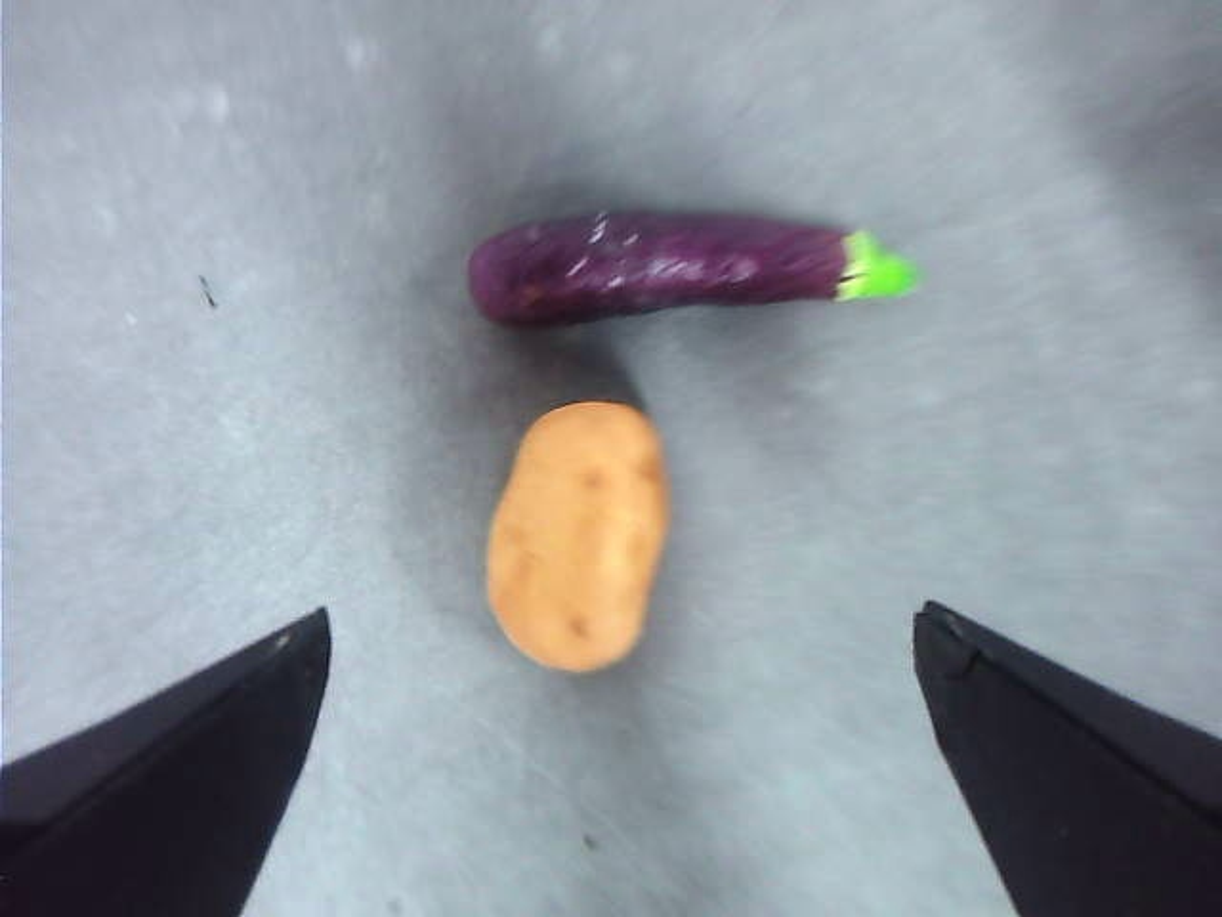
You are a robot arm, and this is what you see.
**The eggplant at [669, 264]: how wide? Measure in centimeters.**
3.4 cm

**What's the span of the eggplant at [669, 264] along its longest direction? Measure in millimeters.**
156 mm

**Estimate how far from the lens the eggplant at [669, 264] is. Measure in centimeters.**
31.7 cm

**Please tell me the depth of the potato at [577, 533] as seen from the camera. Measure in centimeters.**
28.1 cm

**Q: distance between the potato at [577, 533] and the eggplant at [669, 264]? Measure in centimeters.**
10.7 cm

